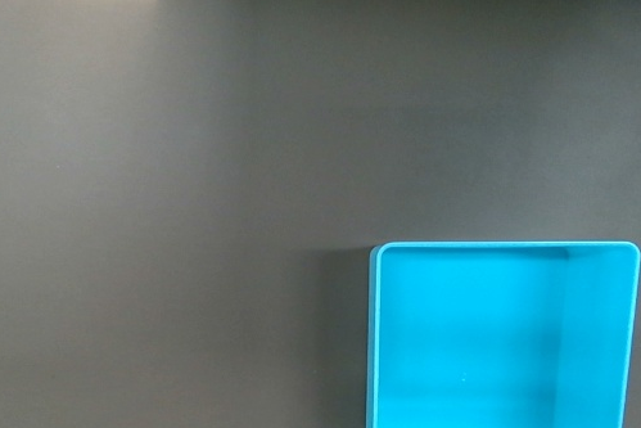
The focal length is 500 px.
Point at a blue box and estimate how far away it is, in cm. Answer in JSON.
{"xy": [597, 392], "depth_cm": 51.4}
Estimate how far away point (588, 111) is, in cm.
52.9
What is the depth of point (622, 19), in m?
0.517
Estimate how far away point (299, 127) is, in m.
0.534
